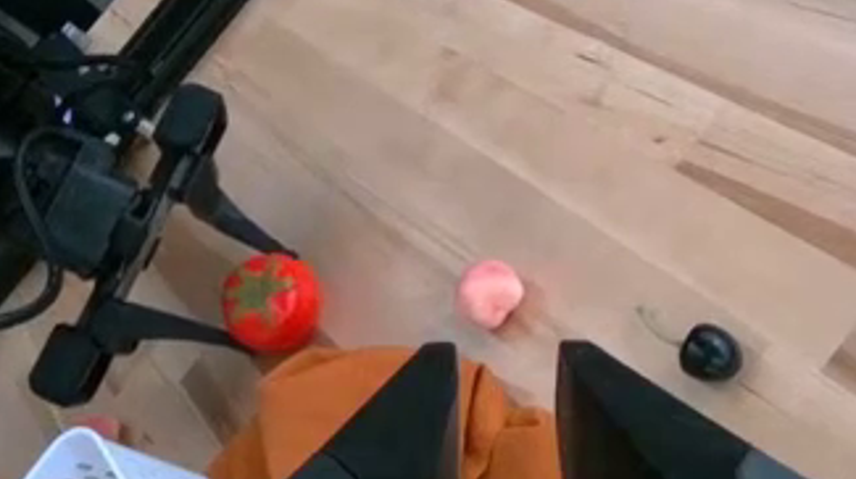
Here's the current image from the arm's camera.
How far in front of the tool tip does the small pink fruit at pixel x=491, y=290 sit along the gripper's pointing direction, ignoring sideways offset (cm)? Only counting the approach direction, the small pink fruit at pixel x=491, y=290 is forward of the fingertip plane by 28.4 centimetres.
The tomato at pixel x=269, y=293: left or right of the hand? To bring the tool in line with the tomato at pixel x=269, y=293, nudge it left.
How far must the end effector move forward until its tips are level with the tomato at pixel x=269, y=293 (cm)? Projected onto the approach axis, the distance from the fingertips to the tomato at pixel x=269, y=293 comes to 33.1 centimetres.
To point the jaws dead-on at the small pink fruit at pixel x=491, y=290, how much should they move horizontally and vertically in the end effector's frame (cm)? The in-plane displacement from the gripper axis to the small pink fruit at pixel x=491, y=290 amounts to 1.6 centimetres right and 11.9 centimetres down.
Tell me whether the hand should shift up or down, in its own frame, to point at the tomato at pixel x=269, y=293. To aim directly at the tomato at pixel x=269, y=293, the end effector must shift, in its own frame, down.
